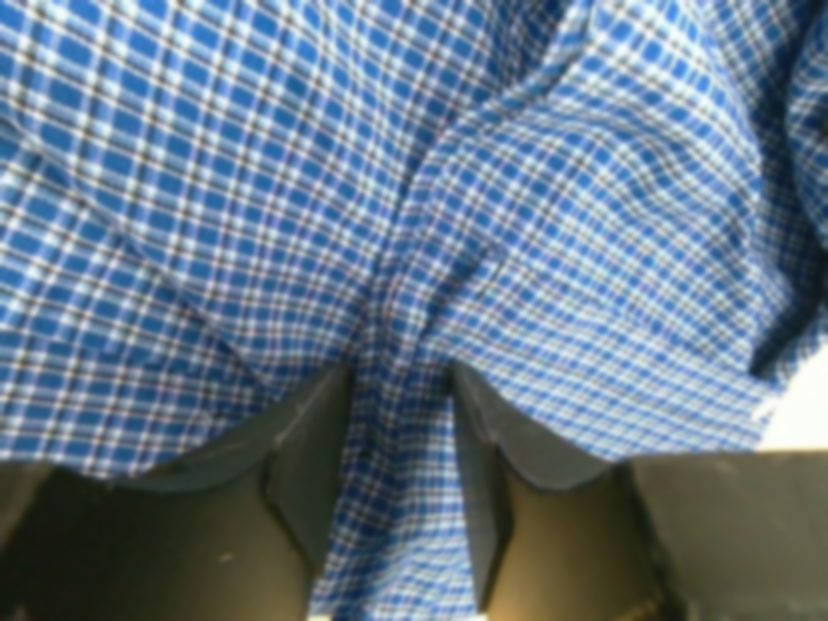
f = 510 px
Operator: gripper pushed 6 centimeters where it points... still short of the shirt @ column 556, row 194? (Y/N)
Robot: N.
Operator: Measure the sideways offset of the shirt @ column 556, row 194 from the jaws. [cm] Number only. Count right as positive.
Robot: 4.6
